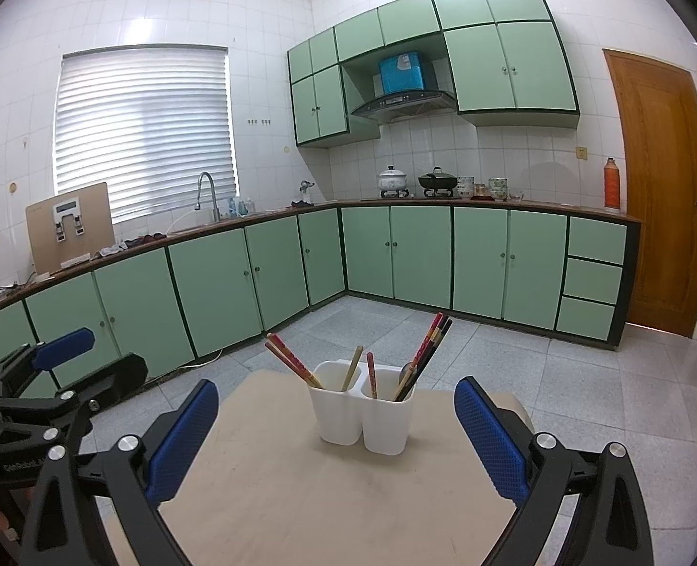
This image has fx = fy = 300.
Input: Which is further into the scene, point (166, 222) or point (181, 238)?
[A] point (181, 238) [B] point (166, 222)
Output: [B] point (166, 222)
Input: I'm trying to figure out if point (155, 132) or point (97, 407) is closer to the camera. Which?
[A] point (155, 132) [B] point (97, 407)
Output: [B] point (97, 407)
Input: Let me check the distance from point (97, 407) to point (181, 238).
[A] 13.6 ft [B] 8.4 ft [C] 22.2 ft [D] 5.2 ft
Output: [D] 5.2 ft
